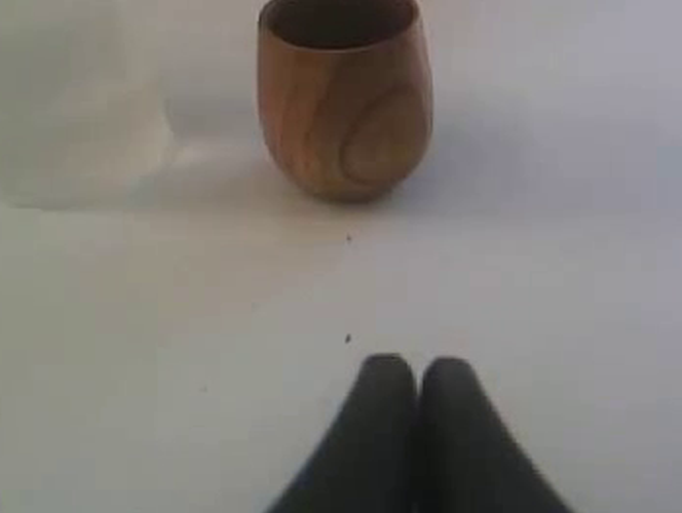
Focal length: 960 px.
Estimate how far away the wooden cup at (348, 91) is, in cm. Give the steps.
Physical size ≈ 7.9 cm
Endpoints: (258, 91), (431, 91)
Size in pixels = 431 - 258 = 173 px
Depth = focal length * physical size / size in pixels = 960 * 7.9 / 173 = 43.8 cm
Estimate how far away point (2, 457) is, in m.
0.343
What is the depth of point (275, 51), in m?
0.413
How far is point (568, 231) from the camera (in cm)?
44.0
